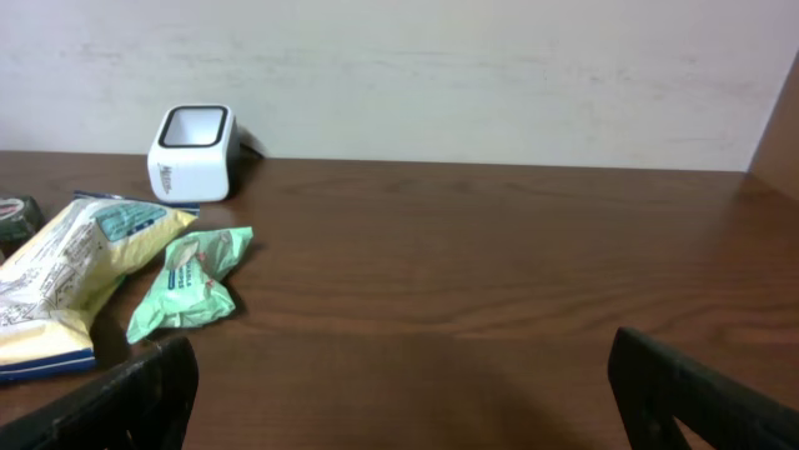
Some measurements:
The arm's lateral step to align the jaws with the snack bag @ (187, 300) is 16 centimeters left.
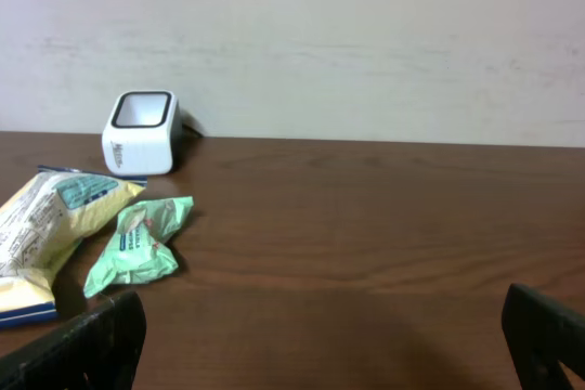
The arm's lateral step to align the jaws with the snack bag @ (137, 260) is 16 centimeters left.
